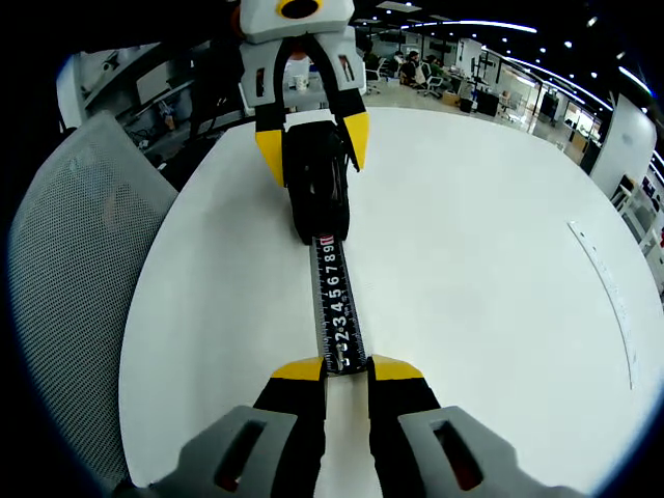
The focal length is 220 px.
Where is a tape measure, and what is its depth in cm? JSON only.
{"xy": [344, 355], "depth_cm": 11.5}
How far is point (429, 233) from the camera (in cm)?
19.0
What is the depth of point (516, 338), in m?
0.12
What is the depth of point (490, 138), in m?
0.37
